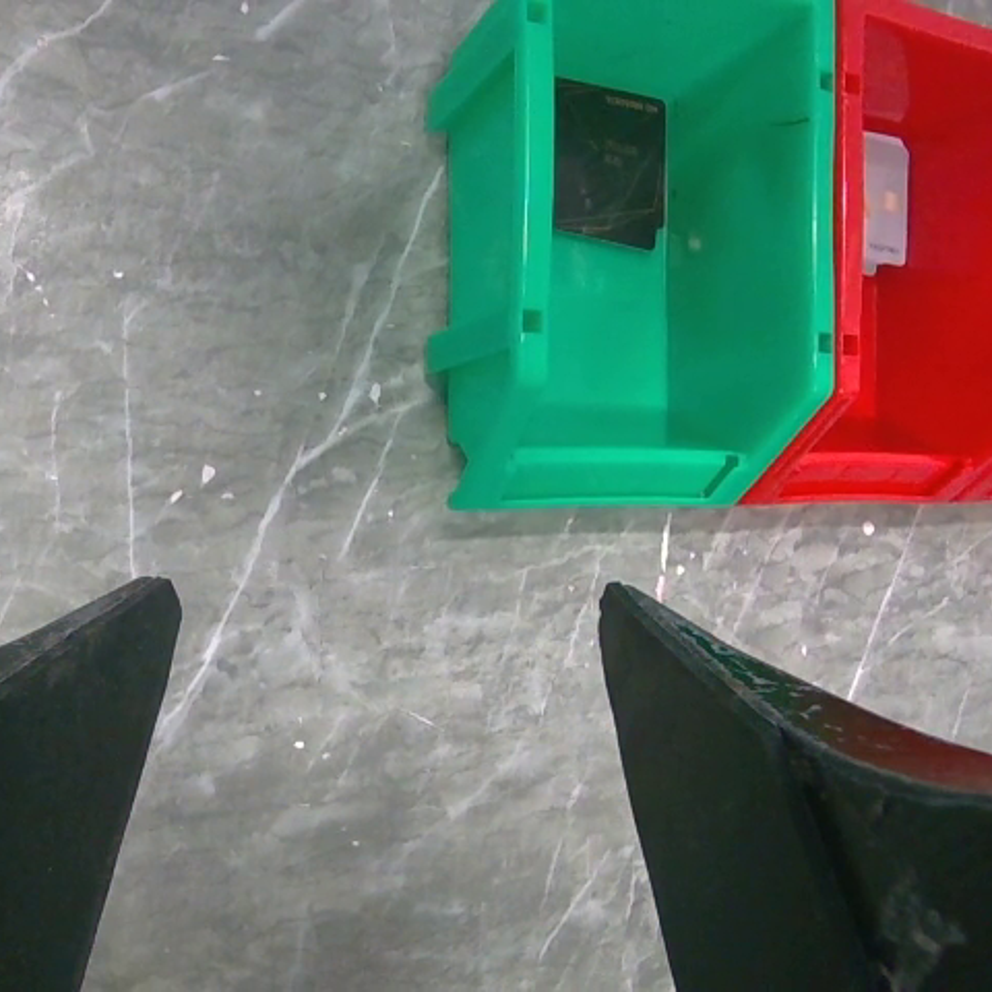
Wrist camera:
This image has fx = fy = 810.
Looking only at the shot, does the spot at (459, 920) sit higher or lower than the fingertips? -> In the shot, the spot at (459, 920) appears lower than the fingertips.
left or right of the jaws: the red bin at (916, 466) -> My answer: right.
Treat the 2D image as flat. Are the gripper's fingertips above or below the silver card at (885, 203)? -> The gripper's fingertips appear below the silver card at (885, 203) in the 2D image.
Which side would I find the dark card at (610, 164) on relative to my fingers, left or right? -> From what I can see, right.
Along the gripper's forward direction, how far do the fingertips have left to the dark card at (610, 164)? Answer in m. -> Around 0.234 m forward.
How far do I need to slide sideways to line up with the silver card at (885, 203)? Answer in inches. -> It comes to 8.1 in to the right.
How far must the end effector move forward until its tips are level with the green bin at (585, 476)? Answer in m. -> Around 0.108 m forward.
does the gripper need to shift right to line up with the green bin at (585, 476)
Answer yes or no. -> yes
